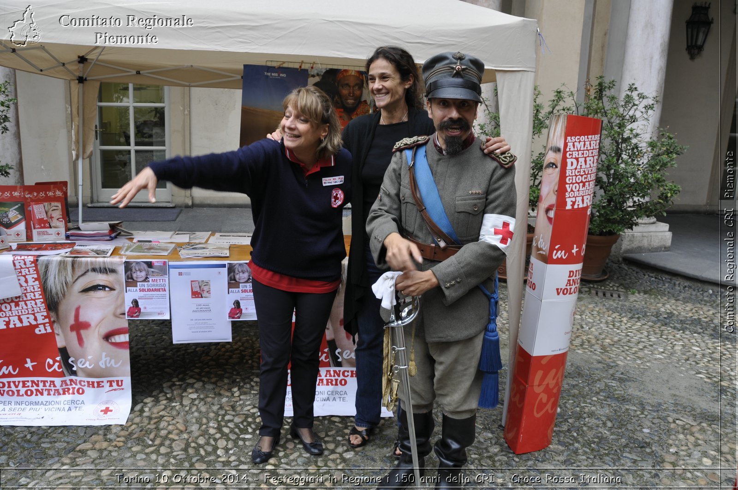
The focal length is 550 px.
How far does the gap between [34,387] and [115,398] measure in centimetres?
44

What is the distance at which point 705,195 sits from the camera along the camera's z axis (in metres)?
10.8

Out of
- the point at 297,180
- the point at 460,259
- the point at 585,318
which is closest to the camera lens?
the point at 460,259

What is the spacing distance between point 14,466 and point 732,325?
5908mm

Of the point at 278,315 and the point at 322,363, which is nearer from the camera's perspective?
the point at 278,315

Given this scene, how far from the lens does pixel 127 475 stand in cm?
265

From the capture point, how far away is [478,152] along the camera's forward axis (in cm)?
226

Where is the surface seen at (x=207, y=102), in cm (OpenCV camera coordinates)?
(-254, -224, 862)

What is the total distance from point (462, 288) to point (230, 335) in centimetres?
183

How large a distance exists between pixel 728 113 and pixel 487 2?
6636 mm

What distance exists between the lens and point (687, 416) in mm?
3502

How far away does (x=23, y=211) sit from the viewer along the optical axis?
353 cm

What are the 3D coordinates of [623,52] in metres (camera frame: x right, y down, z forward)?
(3.73, -2.82, 8.05)

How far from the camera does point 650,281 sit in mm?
6676

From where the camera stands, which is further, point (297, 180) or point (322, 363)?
point (322, 363)

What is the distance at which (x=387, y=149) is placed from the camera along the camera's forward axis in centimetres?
266

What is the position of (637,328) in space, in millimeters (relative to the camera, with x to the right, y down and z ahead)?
(2510, 784, 5133)

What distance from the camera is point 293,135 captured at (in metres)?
2.49

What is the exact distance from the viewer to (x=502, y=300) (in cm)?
567

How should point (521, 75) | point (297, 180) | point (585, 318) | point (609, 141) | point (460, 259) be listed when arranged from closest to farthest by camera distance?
point (460, 259), point (297, 180), point (521, 75), point (585, 318), point (609, 141)

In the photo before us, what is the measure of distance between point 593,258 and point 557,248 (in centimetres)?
403

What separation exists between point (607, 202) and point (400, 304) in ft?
16.1

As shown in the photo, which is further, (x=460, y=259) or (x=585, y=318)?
(x=585, y=318)
